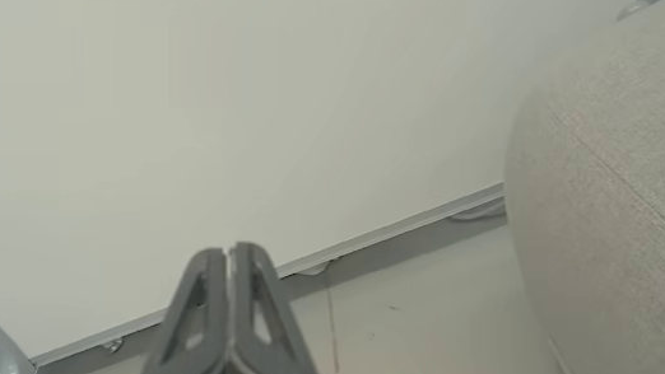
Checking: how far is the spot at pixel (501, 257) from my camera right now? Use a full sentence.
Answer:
The range from the camera to the spot at pixel (501, 257) is 80 cm.
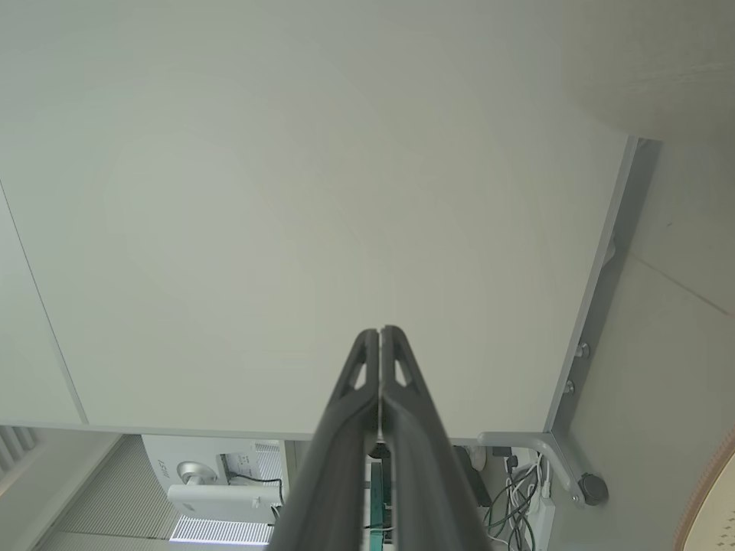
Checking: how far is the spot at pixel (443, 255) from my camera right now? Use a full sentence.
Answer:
The range from the camera to the spot at pixel (443, 255) is 73 cm.
